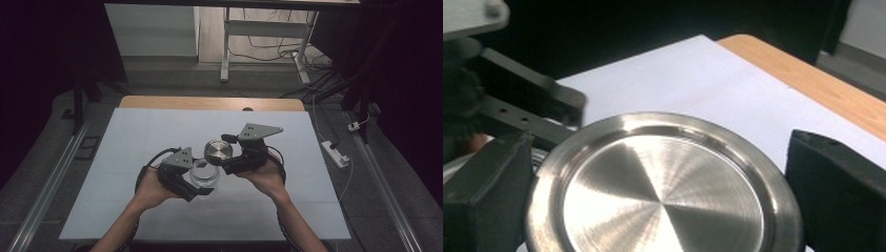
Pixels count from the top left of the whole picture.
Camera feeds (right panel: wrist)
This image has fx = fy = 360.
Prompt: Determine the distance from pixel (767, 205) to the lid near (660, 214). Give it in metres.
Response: approx. 0.026 m

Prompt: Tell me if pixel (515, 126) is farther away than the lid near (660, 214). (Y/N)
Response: Y

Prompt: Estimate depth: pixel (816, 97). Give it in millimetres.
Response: approx. 525 mm

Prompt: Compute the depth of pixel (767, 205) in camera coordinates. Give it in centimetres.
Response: approx. 8.8 cm

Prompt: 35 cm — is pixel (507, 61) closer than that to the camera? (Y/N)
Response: Y

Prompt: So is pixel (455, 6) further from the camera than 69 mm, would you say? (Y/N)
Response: Y

